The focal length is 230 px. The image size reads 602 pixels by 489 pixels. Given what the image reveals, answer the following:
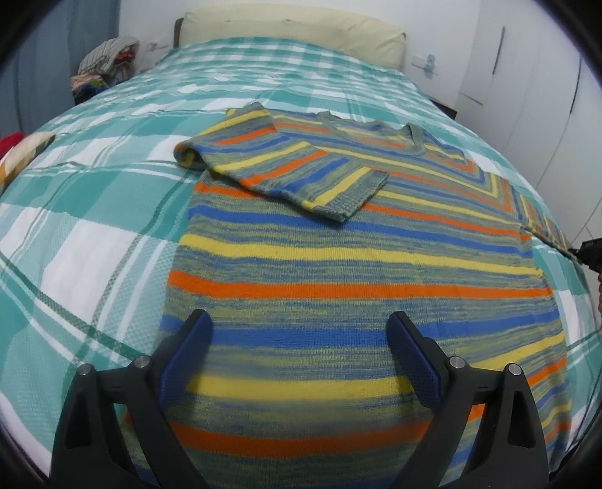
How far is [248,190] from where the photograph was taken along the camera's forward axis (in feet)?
0.565

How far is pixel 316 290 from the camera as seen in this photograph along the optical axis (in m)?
0.120

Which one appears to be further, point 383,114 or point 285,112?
point 383,114

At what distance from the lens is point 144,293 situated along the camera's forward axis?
4.23 inches

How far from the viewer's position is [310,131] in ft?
0.900

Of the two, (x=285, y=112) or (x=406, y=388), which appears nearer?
(x=406, y=388)

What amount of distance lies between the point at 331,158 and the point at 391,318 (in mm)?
176

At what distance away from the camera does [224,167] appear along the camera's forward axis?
0.172 metres

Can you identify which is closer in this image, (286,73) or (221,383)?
(221,383)

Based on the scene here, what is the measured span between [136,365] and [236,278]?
2.82 inches

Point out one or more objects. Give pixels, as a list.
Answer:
- teal-and-white checked bedspread (87, 226)

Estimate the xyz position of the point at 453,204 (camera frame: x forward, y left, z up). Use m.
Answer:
(0.204, -0.166, 0.048)

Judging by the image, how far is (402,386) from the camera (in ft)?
0.288

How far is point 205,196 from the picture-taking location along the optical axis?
0.529 feet

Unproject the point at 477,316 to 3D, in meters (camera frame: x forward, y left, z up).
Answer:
(0.113, -0.117, -0.045)

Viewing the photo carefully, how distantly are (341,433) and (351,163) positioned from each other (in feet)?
0.740

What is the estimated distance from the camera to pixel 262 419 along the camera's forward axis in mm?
76

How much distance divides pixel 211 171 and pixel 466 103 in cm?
211.4
